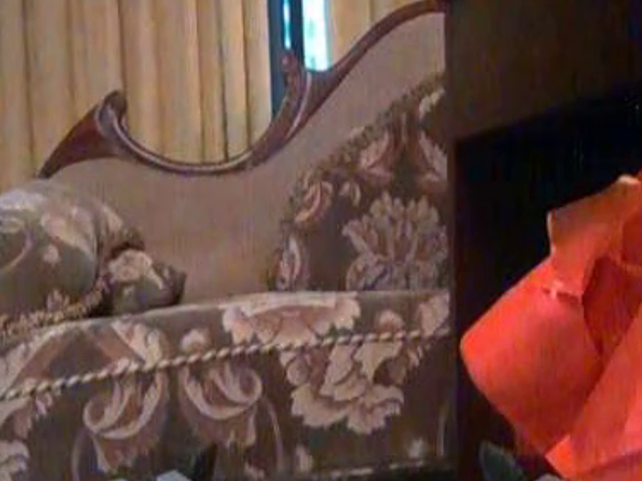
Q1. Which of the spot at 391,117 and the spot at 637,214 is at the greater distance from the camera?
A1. the spot at 391,117

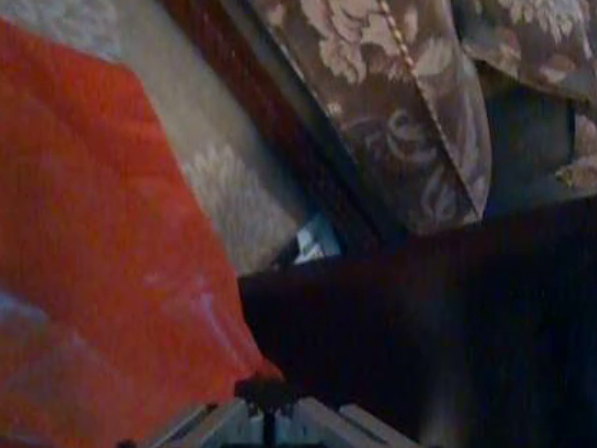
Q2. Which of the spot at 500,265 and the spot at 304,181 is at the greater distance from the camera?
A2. the spot at 304,181

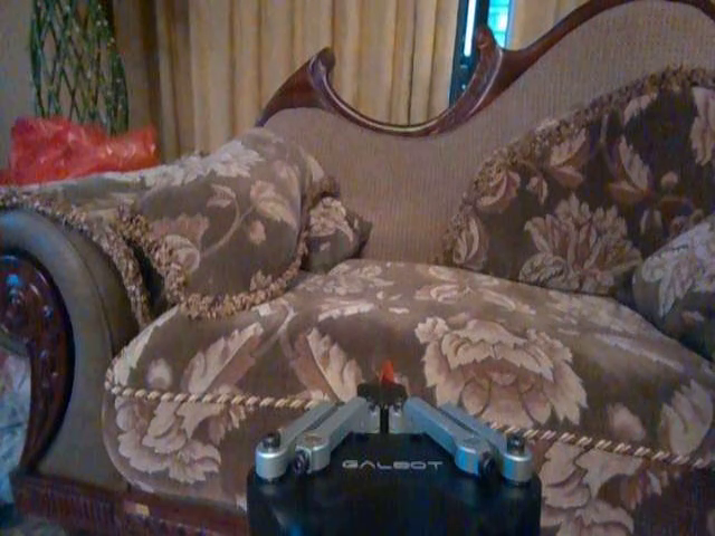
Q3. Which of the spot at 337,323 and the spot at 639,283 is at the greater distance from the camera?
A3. the spot at 639,283

